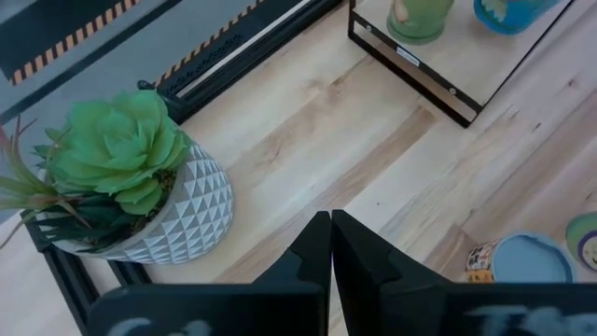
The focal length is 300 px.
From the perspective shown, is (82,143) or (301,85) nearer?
(82,143)

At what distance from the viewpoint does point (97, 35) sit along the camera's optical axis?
5.500 feet

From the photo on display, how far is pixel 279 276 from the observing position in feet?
0.201

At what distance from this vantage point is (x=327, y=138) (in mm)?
376

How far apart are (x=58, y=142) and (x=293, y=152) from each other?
0.230m

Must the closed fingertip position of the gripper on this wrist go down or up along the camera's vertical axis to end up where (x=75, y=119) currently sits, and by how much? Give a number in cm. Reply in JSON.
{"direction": "up", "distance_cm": 5.6}

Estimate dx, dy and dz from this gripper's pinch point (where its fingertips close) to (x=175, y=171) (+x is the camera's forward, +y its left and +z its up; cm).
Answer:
(12.6, 10.8, 1.9)

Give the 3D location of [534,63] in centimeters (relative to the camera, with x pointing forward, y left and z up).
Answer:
(38.2, -29.7, 13.8)

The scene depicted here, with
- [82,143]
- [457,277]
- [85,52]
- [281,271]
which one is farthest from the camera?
[85,52]

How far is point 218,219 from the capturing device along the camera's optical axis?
31.0 cm

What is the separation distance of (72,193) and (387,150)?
30.6 cm

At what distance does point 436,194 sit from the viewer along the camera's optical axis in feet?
1.108

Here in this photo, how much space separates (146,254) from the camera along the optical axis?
252 millimetres

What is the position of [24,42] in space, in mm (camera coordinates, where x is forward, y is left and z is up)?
(1711, 1580, 735)

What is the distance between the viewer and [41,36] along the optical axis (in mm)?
1715

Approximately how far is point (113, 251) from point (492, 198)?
0.367 metres

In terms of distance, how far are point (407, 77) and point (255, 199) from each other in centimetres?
25.0

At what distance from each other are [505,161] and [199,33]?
1.629 meters

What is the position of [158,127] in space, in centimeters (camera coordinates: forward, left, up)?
(22.5, 10.7, 3.3)

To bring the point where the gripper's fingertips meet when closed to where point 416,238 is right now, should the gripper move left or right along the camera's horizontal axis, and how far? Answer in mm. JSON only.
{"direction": "right", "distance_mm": 114}

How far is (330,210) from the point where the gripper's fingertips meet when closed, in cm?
23.7

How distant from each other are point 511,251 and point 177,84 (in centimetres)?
43.2

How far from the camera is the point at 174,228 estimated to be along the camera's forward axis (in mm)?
245

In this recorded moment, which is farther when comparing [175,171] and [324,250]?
[175,171]

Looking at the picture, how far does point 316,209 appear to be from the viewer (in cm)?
34.6

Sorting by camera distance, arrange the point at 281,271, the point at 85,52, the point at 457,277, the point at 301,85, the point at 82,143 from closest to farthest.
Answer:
the point at 281,271 → the point at 82,143 → the point at 457,277 → the point at 301,85 → the point at 85,52

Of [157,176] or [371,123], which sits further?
[371,123]
